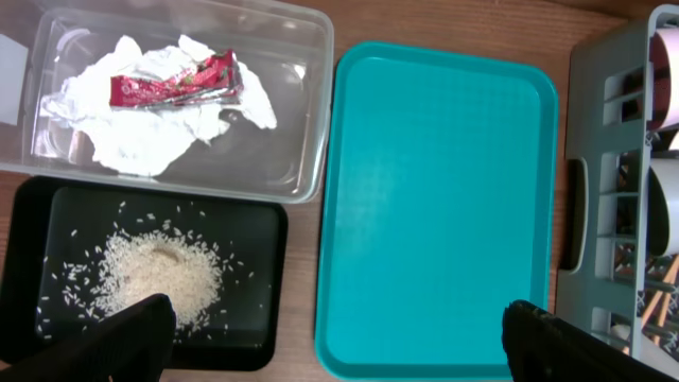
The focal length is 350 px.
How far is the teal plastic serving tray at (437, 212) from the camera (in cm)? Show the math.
True span ~ 30.1 cm
Edges: (325, 208), (551, 223)
Apparent span = sqrt((551 - 325)**2 + (223 - 208)**2) = 226 px
Distance from the camera = focal length * true span / apparent span = 350 * 30.1 / 226 = 46.6 cm
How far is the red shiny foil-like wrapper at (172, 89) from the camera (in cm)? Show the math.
True span ~ 13.3 cm
Edges: (109, 104), (238, 74)
Apparent span = sqrt((238 - 109)**2 + (104 - 74)**2) = 132 px
Distance from the camera = focal length * true span / apparent span = 350 * 13.3 / 132 = 35.3 cm
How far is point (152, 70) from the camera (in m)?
0.361
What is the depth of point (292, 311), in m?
0.414
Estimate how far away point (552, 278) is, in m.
0.471
